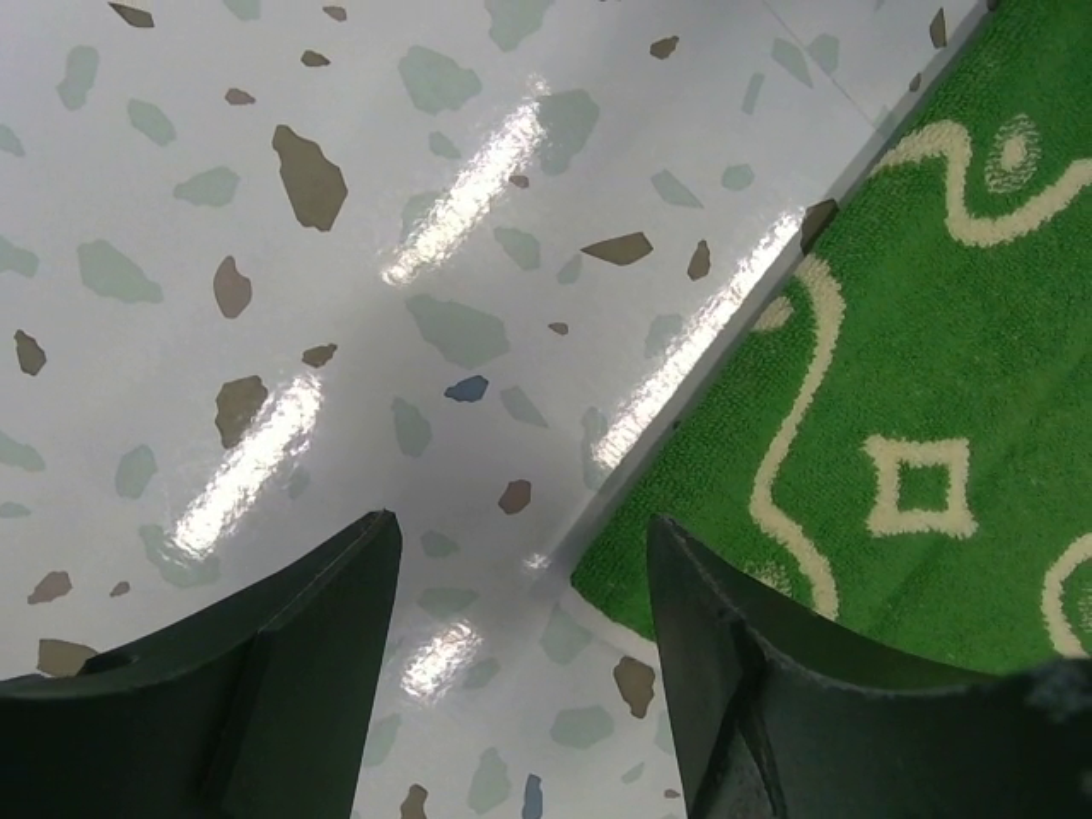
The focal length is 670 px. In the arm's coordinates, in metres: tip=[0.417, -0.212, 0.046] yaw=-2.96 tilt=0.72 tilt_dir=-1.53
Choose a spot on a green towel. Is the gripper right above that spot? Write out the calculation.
Green towel: pixel (884, 456)
Spot straight below the gripper: (510, 490)
Gap right in the picture ≈ 0.106 m
Gap up in the picture ≈ 0.008 m
Picture right, in the arm's axes = (cos(yaw), sin(yaw)) = (cos(-2.96), sin(-2.96)) = (-0.984, -0.181)
Picture up, in the arm's axes = (-sin(yaw), cos(yaw)) = (0.181, -0.984)
Move = gap right × picture right + gap up × picture up = 0.106 × (-0.984, -0.181) + 0.008 × (0.181, -0.984) = (-0.103, -0.027) m
Goal = tip + move = (0.417, -0.212) + (-0.103, -0.027) = (0.314, -0.239) m
Length of the move = √((-0.103)² + (-0.027)²) = 0.106 m
Lined up (within 0.02 m)? 0.106 ≥ 0.02, so no
